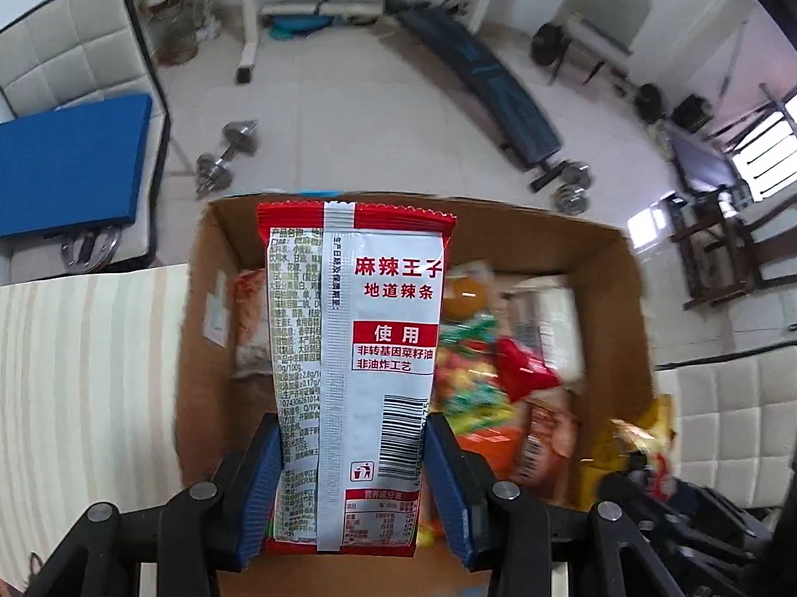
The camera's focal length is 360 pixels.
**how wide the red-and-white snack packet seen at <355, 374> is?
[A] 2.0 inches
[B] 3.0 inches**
[A]

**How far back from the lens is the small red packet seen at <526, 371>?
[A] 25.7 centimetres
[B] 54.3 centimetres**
[A]

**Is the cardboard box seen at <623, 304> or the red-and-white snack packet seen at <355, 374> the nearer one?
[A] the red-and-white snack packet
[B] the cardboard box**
[A]

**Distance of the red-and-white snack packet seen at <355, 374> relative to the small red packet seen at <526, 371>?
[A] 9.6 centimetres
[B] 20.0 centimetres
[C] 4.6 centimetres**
[B]

